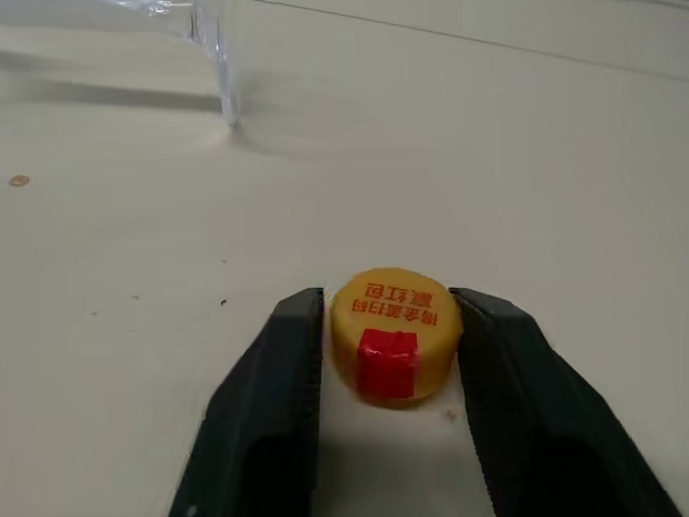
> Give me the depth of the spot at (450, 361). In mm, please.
89 millimeters
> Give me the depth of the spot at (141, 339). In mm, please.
102 millimeters
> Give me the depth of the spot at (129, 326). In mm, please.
104 millimeters
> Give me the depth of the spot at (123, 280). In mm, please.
112 millimeters
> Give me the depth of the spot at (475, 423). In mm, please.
80 millimeters
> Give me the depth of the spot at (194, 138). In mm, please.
155 millimeters
